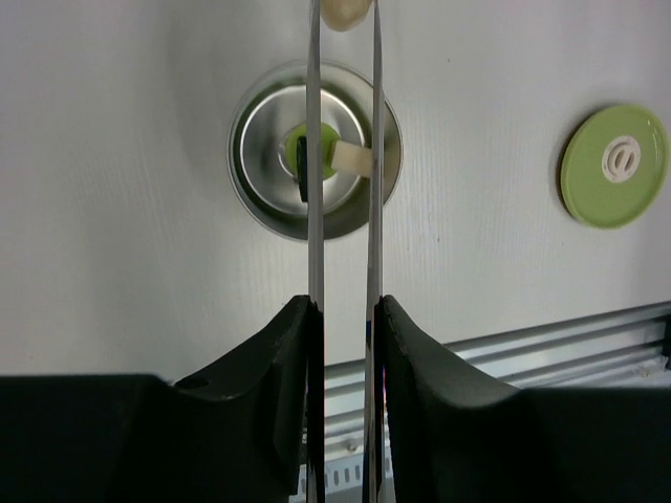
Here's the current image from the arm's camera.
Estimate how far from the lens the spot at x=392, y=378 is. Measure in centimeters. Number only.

7.7

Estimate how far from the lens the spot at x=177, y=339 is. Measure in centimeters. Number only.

33.8

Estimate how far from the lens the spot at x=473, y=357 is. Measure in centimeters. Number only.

41.5

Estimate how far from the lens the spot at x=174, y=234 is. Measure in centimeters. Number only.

31.6

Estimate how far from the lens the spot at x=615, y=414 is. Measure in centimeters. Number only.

3.2

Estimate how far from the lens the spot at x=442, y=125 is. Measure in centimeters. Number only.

34.5

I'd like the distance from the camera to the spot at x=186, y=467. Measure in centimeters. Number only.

3.0

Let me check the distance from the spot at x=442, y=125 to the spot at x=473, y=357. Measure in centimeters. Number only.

23.1

